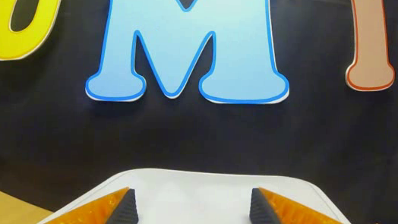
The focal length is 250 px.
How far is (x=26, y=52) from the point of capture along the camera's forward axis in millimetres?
412

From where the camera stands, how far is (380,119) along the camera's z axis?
41.0cm

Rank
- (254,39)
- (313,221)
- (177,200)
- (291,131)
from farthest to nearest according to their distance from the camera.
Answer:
1. (291,131)
2. (254,39)
3. (177,200)
4. (313,221)

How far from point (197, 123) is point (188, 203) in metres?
0.213

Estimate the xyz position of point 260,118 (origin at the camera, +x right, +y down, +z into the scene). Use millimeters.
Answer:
(103, 14, 398)

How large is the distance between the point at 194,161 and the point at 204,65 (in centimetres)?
18.9

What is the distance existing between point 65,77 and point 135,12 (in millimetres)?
201

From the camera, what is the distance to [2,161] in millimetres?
468

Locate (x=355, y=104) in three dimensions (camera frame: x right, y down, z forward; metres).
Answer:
(0.308, -0.010, 0.402)

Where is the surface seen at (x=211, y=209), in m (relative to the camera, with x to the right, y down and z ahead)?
(0.011, 0.096, 0.192)

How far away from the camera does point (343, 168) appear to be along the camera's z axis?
1.405ft

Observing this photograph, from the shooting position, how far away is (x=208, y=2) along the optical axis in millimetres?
372

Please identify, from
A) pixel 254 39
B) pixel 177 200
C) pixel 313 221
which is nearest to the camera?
pixel 313 221

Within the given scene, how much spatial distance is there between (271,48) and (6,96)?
1.945ft

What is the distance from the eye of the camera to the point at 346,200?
1.448 ft

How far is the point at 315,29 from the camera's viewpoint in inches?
14.70

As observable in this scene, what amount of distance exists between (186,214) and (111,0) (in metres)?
0.421

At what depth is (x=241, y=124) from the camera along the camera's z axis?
40.0 cm

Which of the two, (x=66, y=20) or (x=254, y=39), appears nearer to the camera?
(x=254, y=39)

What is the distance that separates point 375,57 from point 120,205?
510 mm

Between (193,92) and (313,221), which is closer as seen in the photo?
(313,221)

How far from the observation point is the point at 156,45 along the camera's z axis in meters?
0.382
